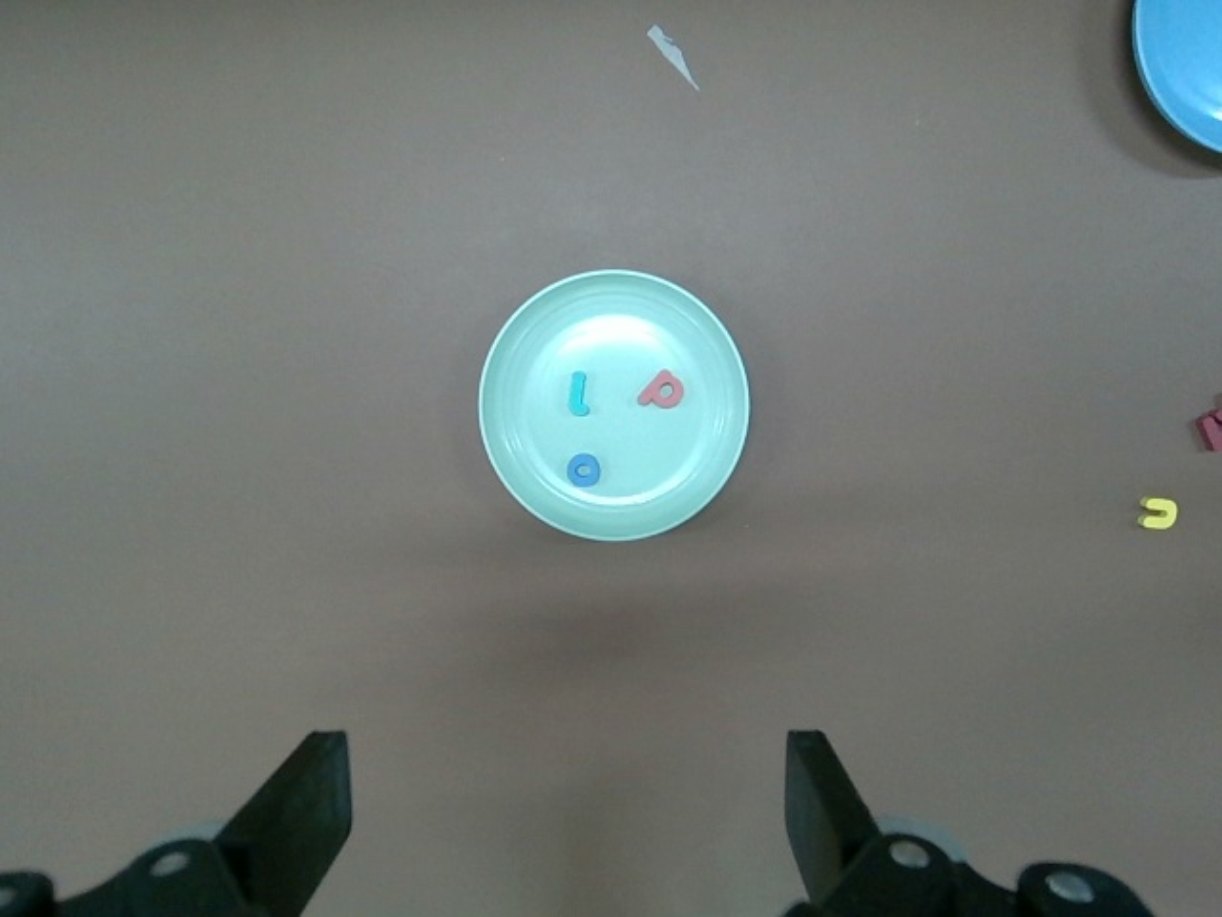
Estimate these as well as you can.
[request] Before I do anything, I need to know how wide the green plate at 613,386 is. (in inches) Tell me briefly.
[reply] About 7.7 in.
